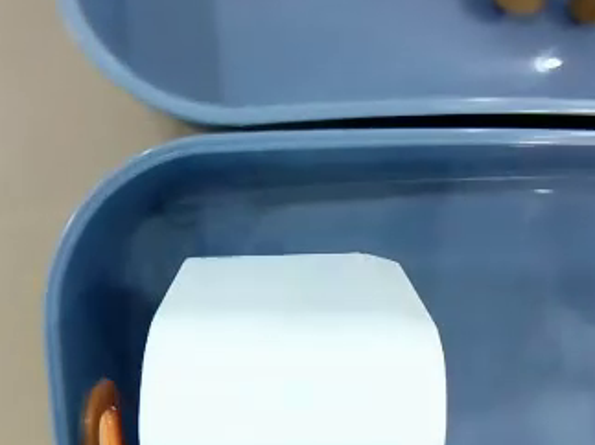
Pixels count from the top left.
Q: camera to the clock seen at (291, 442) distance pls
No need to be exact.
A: 9 cm
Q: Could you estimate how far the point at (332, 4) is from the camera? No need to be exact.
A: 23 cm
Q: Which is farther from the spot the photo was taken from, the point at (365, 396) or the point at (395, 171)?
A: the point at (395, 171)
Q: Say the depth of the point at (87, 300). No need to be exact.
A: 15 cm
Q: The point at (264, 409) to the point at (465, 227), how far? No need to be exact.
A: 17 cm
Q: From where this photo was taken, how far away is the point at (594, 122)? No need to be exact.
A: 17 cm
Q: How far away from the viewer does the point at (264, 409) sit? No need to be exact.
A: 9 cm
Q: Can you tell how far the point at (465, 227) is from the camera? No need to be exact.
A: 24 cm
